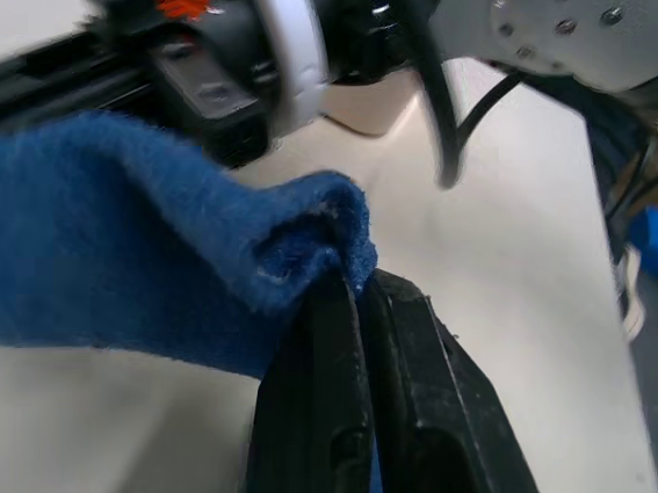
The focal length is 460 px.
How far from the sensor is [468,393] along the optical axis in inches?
2.46

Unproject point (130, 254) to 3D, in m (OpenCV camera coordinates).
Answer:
(-0.037, 0.001, 0.084)

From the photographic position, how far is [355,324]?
69 mm

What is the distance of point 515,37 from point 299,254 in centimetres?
11.7

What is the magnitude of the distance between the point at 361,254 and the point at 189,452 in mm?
99

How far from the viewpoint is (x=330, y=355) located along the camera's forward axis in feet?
0.210

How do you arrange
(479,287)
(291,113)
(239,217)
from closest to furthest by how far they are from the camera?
(239,217) → (291,113) → (479,287)

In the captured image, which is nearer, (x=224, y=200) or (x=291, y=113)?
(x=224, y=200)

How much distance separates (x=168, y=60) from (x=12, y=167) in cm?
4.2

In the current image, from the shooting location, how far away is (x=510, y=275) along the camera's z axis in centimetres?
27.6

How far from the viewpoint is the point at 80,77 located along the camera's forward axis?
0.106m

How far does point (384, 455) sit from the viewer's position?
6.3cm

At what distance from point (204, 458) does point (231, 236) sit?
0.104 m

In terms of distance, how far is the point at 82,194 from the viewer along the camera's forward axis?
7.7 cm

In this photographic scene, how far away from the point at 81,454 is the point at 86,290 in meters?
0.075

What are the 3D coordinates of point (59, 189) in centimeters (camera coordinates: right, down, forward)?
(-4.5, -1.0, 7.6)

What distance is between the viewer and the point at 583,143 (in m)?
0.496

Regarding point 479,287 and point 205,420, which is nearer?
point 205,420

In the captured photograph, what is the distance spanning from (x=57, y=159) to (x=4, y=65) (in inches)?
2.00

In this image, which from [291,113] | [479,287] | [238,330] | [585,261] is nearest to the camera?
[238,330]

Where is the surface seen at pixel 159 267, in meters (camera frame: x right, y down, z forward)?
(-0.032, 0.004, 0.086)

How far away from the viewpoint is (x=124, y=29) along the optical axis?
9.9 cm

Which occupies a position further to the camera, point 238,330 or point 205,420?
point 205,420
